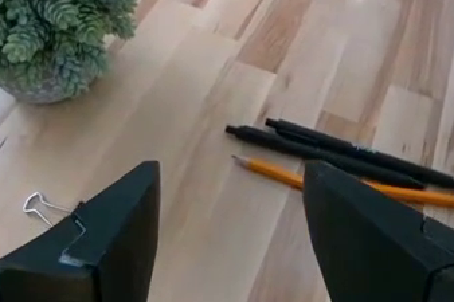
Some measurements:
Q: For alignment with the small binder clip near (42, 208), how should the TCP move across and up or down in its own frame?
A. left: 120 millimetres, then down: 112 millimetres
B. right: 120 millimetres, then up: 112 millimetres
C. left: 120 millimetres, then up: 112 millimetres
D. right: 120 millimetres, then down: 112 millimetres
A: A. left: 120 millimetres, then down: 112 millimetres
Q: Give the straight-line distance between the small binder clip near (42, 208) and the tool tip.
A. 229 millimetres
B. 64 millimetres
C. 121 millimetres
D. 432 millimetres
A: A. 229 millimetres
